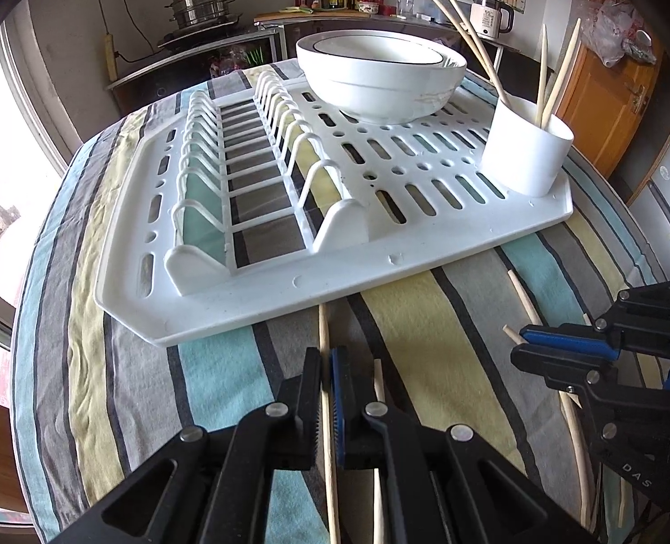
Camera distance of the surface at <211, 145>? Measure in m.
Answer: About 0.201m.
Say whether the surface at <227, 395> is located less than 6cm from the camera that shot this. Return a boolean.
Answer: False
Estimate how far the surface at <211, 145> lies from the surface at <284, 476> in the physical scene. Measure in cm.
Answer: About 24.1cm.
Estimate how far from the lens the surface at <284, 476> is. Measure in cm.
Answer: About 9.7cm.
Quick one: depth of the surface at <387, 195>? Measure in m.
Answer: About 0.177m.
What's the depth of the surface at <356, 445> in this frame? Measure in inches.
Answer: About 2.6in.
